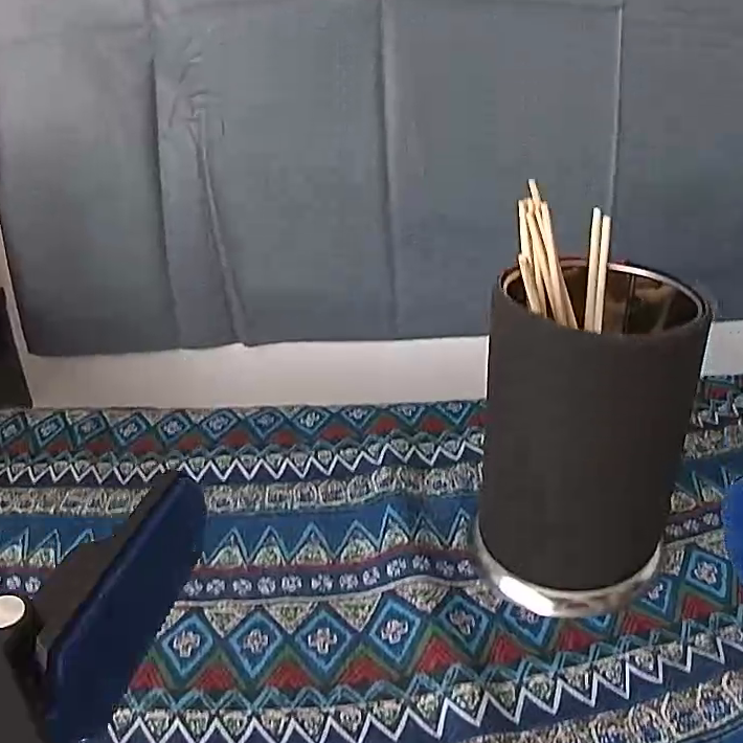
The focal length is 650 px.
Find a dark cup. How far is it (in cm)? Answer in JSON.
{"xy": [588, 414], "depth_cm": 27.3}
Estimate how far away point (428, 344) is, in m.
0.604
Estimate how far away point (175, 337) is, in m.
0.566
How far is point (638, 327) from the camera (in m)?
0.346
